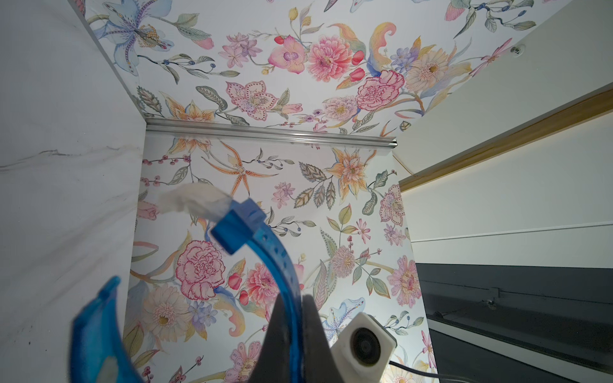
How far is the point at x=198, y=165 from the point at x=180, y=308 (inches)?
15.6 in
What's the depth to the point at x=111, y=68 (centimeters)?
43.5 cm
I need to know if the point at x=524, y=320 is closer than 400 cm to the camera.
Yes
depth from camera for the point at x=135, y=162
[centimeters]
54.7 cm
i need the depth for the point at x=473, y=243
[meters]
1.734 m
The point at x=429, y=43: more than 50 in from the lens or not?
No
